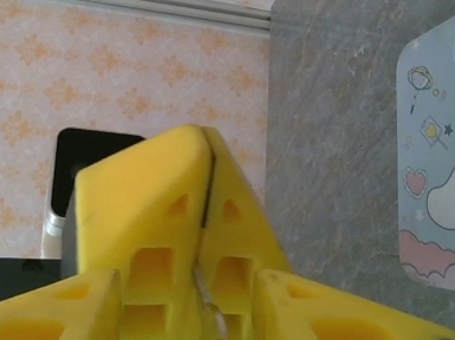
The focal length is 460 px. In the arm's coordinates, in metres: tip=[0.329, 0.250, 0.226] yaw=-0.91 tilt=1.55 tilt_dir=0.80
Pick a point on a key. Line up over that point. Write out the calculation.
Key: at (219, 320)
Going straight down, the gripper lands at: (204, 291)
Offset right in the picture ≈ -0.005 m, ignoring height (the point only appears right of the landing spot because of the viewpoint)
Offset up in the picture ≈ -0.002 m
Picture right, in the arm's axes = (cos(yaw), sin(yaw)) = (cos(-0.91), sin(-0.91)) = (0.614, -0.790)
Picture up, in the arm's axes = (-sin(yaw), cos(yaw)) = (0.790, 0.614)
Move = offset right × picture right + offset up × picture up = -0.005 × (0.614, -0.790) + (-0.002) × (0.790, 0.614) = (-0.005, 0.003) m
Target = tip + move = (0.329, 0.250) + (-0.005, 0.003) = (0.324, 0.253) m
Distance to move = √((-0.005)² + 0.003²) = 0.006 m
Already lined up (within 0.02 m)? 0.006 < 0.02, so yes
